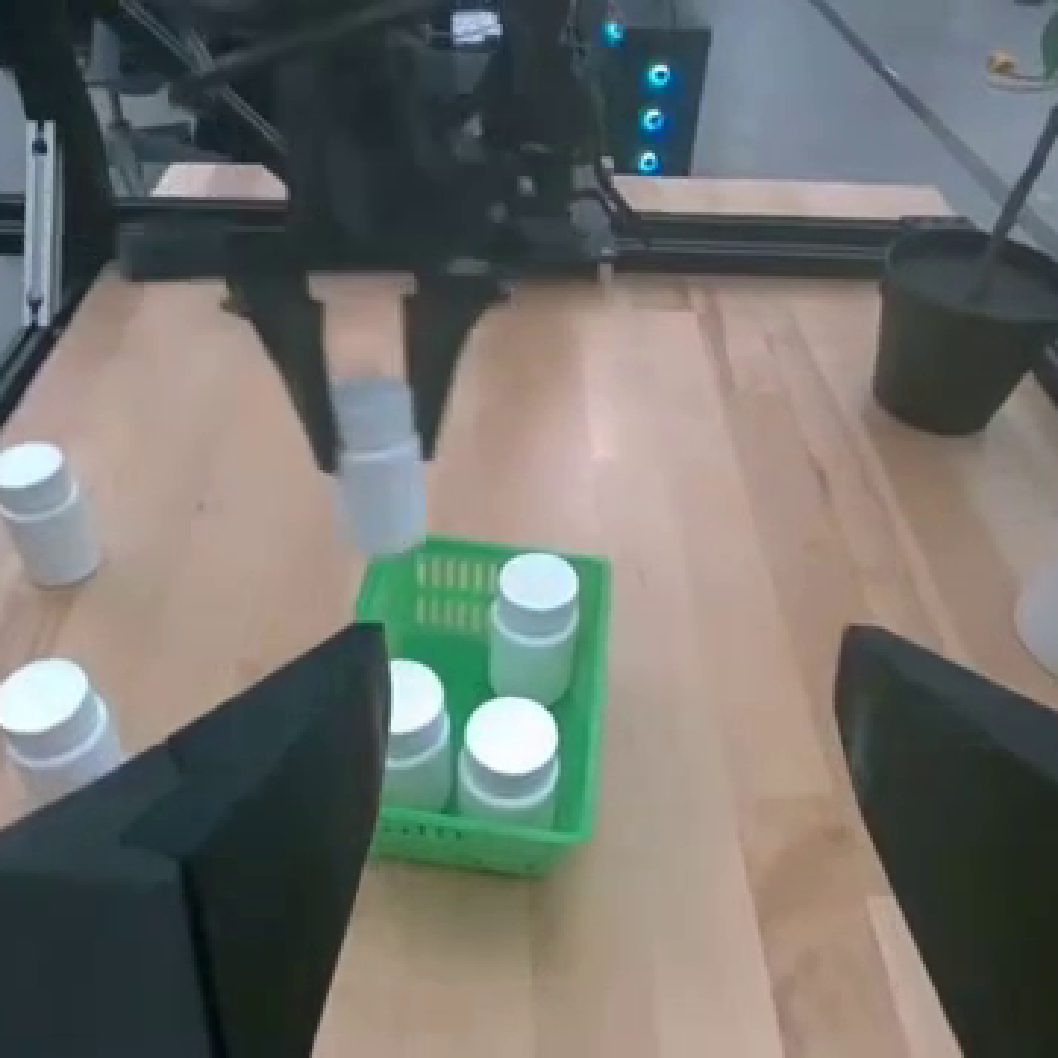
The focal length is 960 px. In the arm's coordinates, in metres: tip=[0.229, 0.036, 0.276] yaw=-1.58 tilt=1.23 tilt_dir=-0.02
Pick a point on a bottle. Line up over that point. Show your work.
Bottle: at (27, 471)
Where the gripper would land: below the picture
Error right in the picture: about -0.249 m
Error up in the picture: about 0.306 m
Picture right, in the arm's axes = (cos(yaw), sin(yaw)) = (cos(-1.58), sin(-1.58)) = (-0.009, -1.000)
Picture up, in the arm's axes = (-sin(yaw), cos(yaw)) = (1.000, -0.009)
Move = error right * picture right + error up * picture up = -0.249 * (-0.009, -1.000) + 0.306 * (1.000, -0.009) = (0.308, 0.246) m
Goal = tip + move = (0.229, 0.036) + (0.308, 0.246) = (0.537, 0.282) m
Length of the move = sqrt(0.308^2 + 0.246^2) = 0.394 m
Already lined up (within 0.02 m)? 0.394 >= 0.02, so no
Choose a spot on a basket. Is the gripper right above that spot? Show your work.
Basket: at (424, 598)
Where the gripper would land: below the picture
Error right in the picture: about -0.052 m
Error up in the picture: about 0.278 m
Picture right, in the arm's axes = (cos(yaw), sin(yaw)) = (cos(-1.58), sin(-1.58)) = (-0.009, -1.000)
Picture up, in the arm's axes = (-sin(yaw), cos(yaw)) = (1.000, -0.009)
Move = error right * picture right + error up * picture up = -0.052 * (-0.009, -1.000) + 0.278 * (1.000, -0.009) = (0.278, 0.049) m
Goal = tip + move = (0.229, 0.036) + (0.278, 0.049) = (0.507, 0.085) m
Length of the move = sqrt(0.278^2 + 0.049^2) = 0.282 m
Lined up (within 0.02 m)? 0.282 >= 0.02, so no
